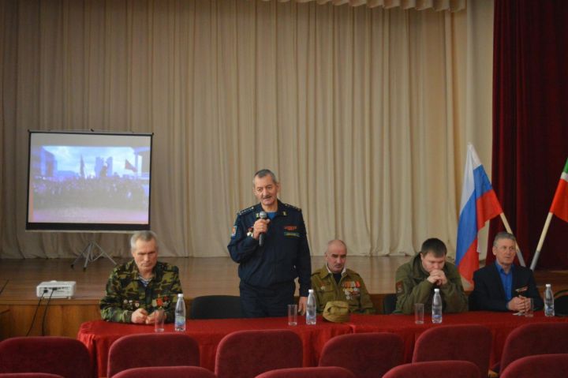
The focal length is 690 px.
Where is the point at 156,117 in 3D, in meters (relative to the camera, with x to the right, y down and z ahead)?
(-1.80, -1.00, 9.77)

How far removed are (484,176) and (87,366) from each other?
4854 millimetres

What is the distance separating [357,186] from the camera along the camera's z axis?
10328 mm

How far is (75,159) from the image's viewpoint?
28.8 feet

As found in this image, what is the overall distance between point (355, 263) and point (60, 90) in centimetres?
467

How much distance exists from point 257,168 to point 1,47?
3.84m

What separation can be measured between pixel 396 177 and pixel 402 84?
1.38 metres

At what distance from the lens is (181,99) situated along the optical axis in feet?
32.3

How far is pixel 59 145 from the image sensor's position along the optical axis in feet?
28.7

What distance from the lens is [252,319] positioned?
417cm

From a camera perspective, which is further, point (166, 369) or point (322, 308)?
point (322, 308)

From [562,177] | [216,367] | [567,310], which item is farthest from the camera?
[562,177]

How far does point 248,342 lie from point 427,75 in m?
7.87

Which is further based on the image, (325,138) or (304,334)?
(325,138)

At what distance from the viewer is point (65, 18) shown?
950cm

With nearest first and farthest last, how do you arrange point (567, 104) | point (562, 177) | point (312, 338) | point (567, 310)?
point (312, 338) < point (567, 310) < point (562, 177) < point (567, 104)

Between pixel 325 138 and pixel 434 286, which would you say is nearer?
pixel 434 286

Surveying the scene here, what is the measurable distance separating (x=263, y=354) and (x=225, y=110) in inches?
275

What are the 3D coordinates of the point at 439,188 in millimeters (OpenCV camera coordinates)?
(2346, -12, 10484)

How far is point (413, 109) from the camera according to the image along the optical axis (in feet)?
34.4

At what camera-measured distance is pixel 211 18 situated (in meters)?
9.90

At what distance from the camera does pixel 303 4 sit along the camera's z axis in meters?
10.2

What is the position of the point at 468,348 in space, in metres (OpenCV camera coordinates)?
(0.94, 0.81, 3.54)
